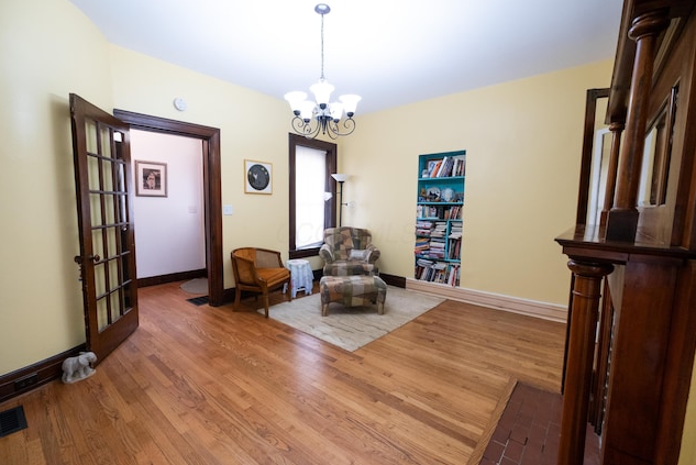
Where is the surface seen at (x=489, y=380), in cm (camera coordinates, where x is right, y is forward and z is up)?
(105, 214, -110)

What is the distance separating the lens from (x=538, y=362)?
94.1 inches

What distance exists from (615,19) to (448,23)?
4.17ft

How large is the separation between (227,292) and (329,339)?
5.40 ft

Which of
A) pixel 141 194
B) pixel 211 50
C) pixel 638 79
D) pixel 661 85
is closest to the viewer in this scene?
pixel 638 79

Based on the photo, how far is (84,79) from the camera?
7.46 feet

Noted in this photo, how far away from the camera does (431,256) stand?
165 inches

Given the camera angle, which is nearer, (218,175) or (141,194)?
(218,175)

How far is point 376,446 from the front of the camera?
1.55m

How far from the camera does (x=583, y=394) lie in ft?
2.85

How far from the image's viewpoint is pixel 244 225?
3773mm

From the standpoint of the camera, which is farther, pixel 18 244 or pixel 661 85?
pixel 18 244

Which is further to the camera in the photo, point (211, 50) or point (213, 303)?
point (213, 303)

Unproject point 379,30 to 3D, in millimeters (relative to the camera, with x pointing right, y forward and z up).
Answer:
(266, 2420, 1692)

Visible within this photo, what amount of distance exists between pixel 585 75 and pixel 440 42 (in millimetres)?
1696

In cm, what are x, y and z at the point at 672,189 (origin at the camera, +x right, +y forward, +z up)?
(78, 70, 10)

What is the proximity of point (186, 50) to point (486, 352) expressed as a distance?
395 cm

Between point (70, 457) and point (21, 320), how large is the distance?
41.7 inches

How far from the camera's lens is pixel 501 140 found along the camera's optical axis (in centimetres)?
353

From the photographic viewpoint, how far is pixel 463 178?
12.8 ft

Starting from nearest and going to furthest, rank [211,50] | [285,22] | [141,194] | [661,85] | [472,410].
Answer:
[661,85], [472,410], [285,22], [211,50], [141,194]

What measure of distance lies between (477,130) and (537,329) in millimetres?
2428

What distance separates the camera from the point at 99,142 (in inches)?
91.5
